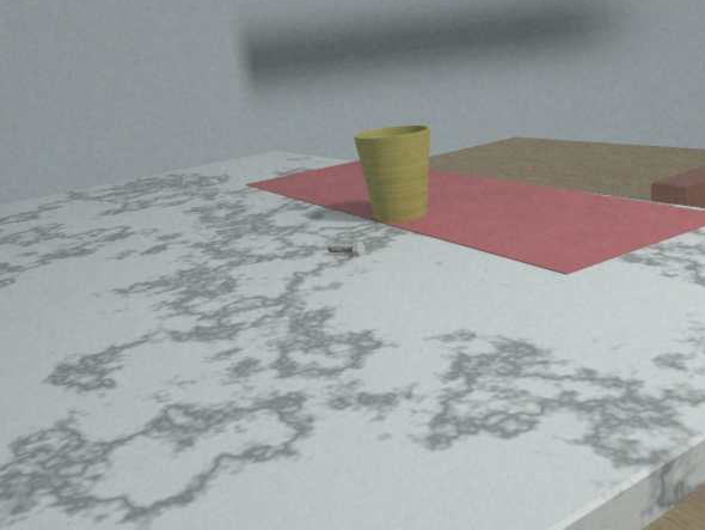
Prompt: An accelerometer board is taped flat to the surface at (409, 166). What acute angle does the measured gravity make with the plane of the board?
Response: about 8°

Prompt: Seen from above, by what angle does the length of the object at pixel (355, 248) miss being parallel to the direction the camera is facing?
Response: about 58°

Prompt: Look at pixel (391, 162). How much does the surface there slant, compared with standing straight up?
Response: about 8°

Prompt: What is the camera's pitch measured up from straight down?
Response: about 73°

